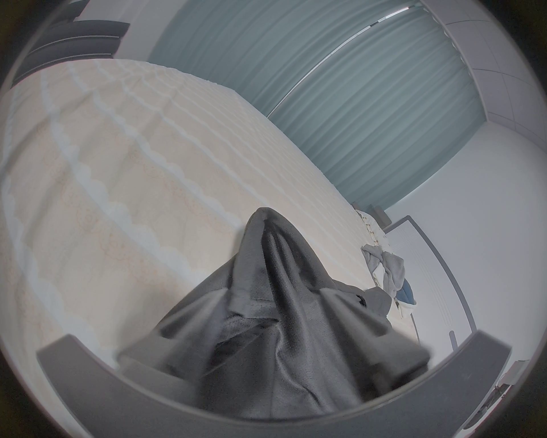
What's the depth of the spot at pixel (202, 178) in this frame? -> 16.1 cm.
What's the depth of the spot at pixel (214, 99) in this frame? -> 40.2 cm.
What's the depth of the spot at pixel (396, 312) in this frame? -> 48.4 cm.
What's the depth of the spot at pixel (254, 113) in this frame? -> 74.3 cm.
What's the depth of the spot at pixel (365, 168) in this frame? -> 132.7 cm.
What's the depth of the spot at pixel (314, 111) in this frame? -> 109.7 cm.
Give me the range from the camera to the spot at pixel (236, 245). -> 14.3 cm.
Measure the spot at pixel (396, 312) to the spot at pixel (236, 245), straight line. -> 81.2 cm.
